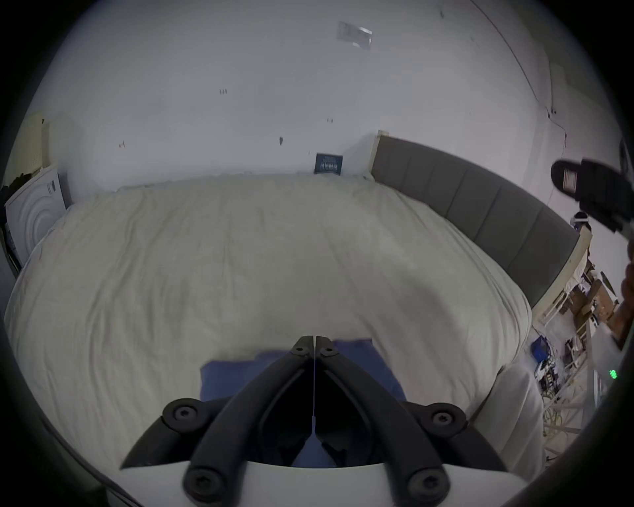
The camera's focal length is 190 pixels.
### Give an estimate of the distance between the surface at (421,117) and the surface at (305,100).
The 3D distance between the surface at (421,117) and the surface at (305,100) comes to 0.897 m.

### Give an estimate of the distance between the surface at (197,289) and the surface at (270,101).
The 3D distance between the surface at (197,289) and the surface at (270,101) comes to 0.998 m.

### Give an estimate of the distance between the surface at (268,126) and the surface at (252,292).
The 3D distance between the surface at (268,126) and the surface at (252,292) comes to 0.950 m.

